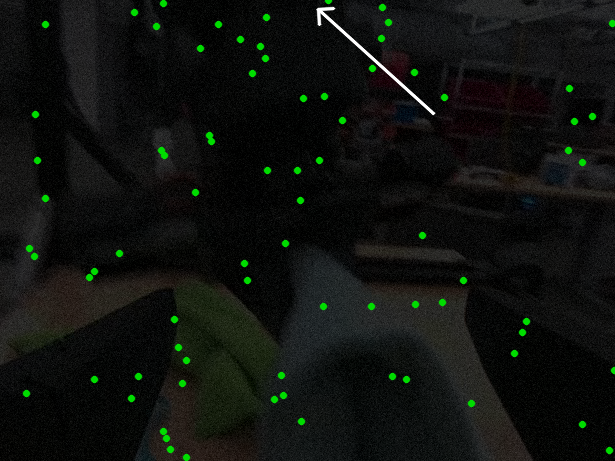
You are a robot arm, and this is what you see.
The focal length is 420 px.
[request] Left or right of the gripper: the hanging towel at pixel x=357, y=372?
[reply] Right.
